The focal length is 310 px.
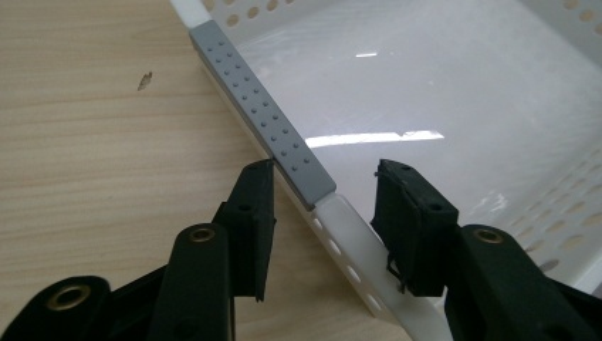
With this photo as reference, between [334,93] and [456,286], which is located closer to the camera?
[456,286]

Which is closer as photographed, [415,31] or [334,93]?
[334,93]

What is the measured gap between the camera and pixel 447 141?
20.5 cm

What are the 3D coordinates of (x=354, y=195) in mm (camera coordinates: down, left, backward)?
(15, -32, -185)

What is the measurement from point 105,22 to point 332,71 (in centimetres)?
16.4

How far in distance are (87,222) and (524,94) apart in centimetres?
29.9

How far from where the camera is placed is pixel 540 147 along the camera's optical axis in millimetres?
211

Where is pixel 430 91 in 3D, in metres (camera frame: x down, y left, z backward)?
(-0.056, -0.092, -0.219)

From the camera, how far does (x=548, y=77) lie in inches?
9.24

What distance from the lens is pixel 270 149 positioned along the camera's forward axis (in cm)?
11.8

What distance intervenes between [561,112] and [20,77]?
36.7 cm

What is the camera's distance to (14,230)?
0.518 ft

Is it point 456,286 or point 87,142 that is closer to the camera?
point 456,286

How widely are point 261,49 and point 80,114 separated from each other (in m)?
0.124

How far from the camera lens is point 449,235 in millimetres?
76

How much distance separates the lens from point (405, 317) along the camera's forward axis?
8.9 centimetres

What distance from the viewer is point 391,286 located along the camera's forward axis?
0.093 metres
